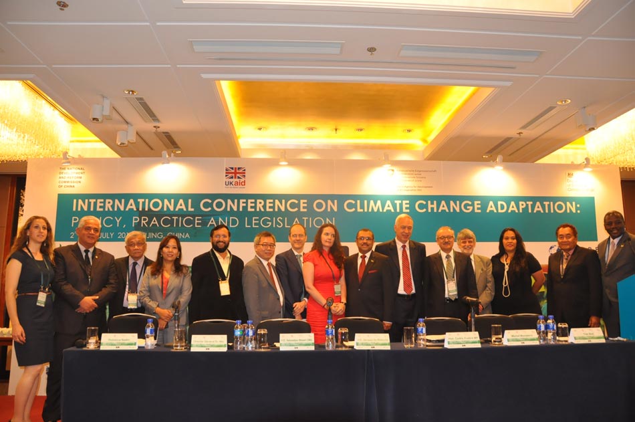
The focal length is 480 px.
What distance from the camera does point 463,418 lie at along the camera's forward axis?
8.28 feet

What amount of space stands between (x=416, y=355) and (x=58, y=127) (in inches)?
245

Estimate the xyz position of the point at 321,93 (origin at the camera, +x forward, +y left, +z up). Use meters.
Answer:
(6.04, -0.05, 1.47)

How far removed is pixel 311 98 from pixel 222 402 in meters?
4.48

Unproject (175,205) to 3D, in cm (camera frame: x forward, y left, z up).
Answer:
(637, 188, 7)

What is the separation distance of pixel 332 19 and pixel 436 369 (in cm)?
268

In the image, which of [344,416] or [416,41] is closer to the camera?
[344,416]

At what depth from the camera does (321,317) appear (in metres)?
4.18

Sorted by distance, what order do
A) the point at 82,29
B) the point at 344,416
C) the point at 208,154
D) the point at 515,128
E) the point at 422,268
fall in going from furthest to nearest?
the point at 208,154
the point at 515,128
the point at 422,268
the point at 82,29
the point at 344,416

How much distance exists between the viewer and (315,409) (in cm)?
249

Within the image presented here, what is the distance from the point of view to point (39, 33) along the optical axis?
12.9ft

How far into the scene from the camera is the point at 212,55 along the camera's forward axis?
4324mm

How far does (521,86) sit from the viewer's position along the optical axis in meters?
4.97

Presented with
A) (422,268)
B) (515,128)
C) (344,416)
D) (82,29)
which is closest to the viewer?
(344,416)

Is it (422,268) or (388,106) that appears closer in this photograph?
(422,268)

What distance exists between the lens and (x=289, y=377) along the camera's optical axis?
2525 millimetres

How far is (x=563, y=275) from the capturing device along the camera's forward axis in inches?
185

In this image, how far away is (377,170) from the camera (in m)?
6.61

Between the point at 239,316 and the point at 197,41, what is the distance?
2410 millimetres

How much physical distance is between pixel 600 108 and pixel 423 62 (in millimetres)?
2554

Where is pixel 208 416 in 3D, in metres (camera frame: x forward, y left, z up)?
(2.46, 0.55, -1.05)

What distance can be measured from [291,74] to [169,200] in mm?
2642

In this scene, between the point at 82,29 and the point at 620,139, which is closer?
the point at 82,29
